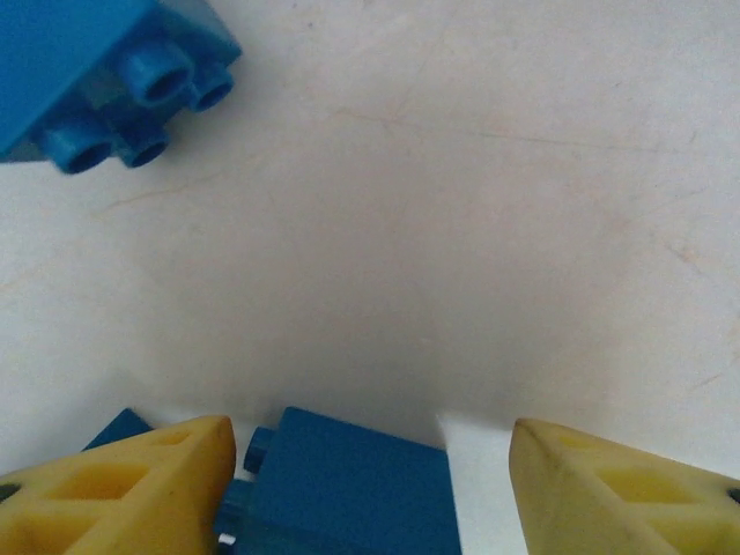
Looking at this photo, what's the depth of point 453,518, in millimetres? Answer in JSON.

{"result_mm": 82}

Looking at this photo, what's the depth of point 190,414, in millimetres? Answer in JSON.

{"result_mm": 105}

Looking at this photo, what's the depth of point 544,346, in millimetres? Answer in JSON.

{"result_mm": 94}

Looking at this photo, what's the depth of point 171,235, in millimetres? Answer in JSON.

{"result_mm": 93}

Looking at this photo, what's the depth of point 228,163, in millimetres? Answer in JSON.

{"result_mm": 88}

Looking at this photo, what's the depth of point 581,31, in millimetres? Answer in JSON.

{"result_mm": 77}

